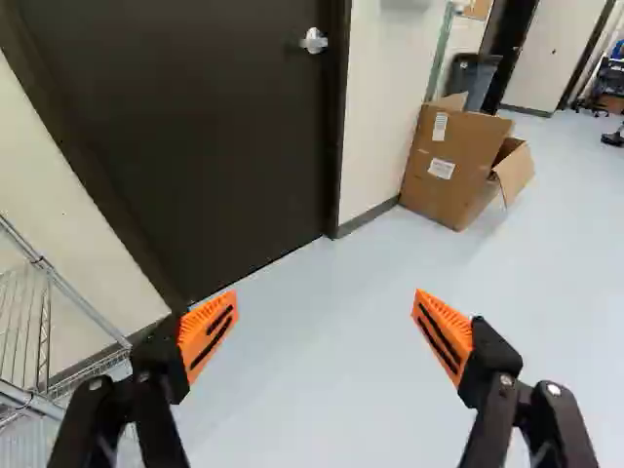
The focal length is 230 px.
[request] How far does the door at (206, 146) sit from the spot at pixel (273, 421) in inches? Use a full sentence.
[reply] The spot at pixel (273, 421) and the door at (206, 146) sit about 38.7 in from each other.
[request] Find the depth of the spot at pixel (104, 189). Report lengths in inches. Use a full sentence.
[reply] The distance from the camera to the spot at pixel (104, 189) is 25.6 in.
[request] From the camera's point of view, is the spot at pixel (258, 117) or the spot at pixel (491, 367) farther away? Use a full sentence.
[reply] When the spot at pixel (491, 367) and the spot at pixel (258, 117) are compared by camera distance, the farther is the spot at pixel (258, 117).
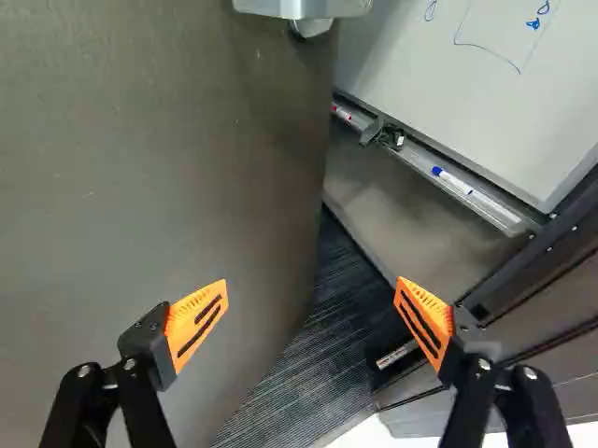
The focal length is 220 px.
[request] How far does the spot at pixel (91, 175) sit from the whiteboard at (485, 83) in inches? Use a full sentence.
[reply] The whiteboard at (485, 83) and the spot at pixel (91, 175) sit about 26.9 in from each other.
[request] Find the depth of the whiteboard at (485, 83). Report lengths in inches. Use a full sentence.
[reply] The distance from the camera to the whiteboard at (485, 83) is 18.4 in.
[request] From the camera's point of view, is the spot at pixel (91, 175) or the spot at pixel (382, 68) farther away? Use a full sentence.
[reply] When the spot at pixel (382, 68) and the spot at pixel (91, 175) are compared by camera distance, the farther is the spot at pixel (382, 68).
